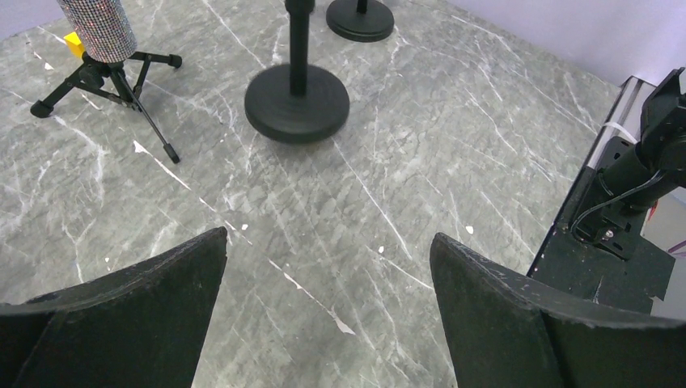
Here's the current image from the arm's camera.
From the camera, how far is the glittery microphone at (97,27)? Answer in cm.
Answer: 26.0 cm
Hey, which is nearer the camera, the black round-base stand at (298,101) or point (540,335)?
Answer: point (540,335)
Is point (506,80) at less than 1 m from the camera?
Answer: yes
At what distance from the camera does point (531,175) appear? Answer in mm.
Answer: 445 mm
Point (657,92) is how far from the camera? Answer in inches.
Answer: 14.2 in
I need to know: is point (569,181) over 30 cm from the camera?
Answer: yes
